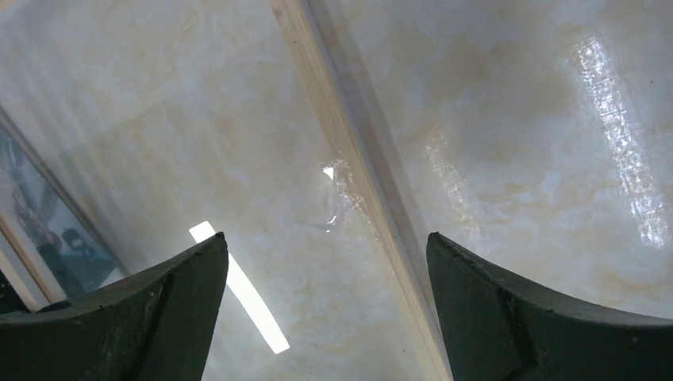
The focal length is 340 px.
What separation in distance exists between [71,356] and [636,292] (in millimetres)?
233

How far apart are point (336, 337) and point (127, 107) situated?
0.269m

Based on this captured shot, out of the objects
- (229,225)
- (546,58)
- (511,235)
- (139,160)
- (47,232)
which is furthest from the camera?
(47,232)

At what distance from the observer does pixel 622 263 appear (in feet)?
0.567

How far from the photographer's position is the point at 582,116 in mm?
157

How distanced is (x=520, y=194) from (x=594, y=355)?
0.143 metres

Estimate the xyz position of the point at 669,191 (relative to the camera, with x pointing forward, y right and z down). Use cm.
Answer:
(15.4, 15.1, -0.1)

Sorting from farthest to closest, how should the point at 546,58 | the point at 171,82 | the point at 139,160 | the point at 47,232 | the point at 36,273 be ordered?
the point at 47,232
the point at 36,273
the point at 139,160
the point at 171,82
the point at 546,58

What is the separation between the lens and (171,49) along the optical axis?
0.821 ft

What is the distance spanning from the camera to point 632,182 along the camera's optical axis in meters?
0.158

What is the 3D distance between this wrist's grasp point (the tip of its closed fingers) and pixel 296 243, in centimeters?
12.4

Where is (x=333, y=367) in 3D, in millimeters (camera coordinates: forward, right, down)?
(306, -3, 157)

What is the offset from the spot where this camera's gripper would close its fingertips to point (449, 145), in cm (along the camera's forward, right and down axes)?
(4.0, 6.6, -4.6)

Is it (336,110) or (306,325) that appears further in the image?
(306,325)

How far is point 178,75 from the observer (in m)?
0.256

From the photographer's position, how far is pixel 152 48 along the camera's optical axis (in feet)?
0.845

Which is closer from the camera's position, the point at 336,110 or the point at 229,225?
the point at 336,110

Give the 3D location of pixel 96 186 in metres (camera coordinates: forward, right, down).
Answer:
(0.368, -0.260, -0.007)

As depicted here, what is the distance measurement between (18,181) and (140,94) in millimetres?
302

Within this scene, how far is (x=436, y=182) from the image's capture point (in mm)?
200

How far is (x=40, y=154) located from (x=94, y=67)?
0.597 feet

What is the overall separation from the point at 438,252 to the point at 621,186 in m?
0.103

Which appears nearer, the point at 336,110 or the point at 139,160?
the point at 336,110

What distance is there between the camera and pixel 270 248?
0.284 metres

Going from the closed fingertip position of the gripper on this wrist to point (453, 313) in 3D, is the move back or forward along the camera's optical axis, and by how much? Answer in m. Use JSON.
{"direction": "back", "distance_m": 0.033}

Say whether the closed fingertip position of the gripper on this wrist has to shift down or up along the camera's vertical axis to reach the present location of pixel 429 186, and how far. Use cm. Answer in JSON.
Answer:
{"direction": "up", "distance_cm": 2.4}

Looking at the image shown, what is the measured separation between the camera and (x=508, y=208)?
18.7 cm
